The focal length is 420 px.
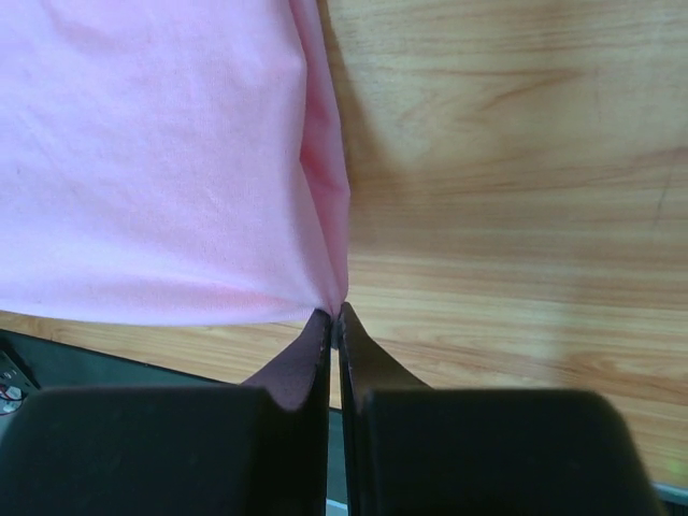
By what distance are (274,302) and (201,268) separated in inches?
1.30

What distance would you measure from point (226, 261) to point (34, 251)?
0.108m

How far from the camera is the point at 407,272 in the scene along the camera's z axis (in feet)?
0.571

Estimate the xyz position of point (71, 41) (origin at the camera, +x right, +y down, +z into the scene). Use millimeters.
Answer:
(-94, -76, 145)

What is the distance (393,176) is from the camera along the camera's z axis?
151mm

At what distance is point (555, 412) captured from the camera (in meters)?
0.033

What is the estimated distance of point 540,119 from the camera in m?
0.122

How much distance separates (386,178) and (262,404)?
12.7cm

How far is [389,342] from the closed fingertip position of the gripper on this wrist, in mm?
64

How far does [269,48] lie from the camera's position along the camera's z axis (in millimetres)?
126

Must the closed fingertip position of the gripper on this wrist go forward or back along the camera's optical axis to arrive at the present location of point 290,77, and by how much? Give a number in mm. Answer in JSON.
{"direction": "back", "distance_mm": 21}

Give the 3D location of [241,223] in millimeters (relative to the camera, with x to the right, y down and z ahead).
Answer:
(-35, -12, 149)

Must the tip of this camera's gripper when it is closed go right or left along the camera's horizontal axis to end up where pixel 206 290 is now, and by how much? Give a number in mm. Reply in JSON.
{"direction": "left", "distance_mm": 52}

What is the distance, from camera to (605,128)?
0.118 metres

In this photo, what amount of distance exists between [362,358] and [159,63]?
119mm

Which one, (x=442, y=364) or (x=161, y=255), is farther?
(x=442, y=364)

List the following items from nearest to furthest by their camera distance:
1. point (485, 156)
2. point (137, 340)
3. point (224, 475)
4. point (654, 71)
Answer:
point (224, 475) → point (654, 71) → point (485, 156) → point (137, 340)

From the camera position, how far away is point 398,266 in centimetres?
17.4

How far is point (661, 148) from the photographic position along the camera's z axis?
0.379ft

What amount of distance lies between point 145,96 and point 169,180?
0.099 ft

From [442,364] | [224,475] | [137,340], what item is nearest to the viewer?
[224,475]

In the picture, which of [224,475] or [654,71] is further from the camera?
[654,71]

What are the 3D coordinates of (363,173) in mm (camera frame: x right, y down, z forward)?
(9, -30, 154)

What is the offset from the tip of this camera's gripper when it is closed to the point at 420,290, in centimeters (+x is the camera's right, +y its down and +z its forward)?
(3.6, -0.6, 2.8)

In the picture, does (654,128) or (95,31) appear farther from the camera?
(95,31)

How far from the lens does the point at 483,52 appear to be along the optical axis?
0.385ft

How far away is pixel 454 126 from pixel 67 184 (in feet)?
0.513
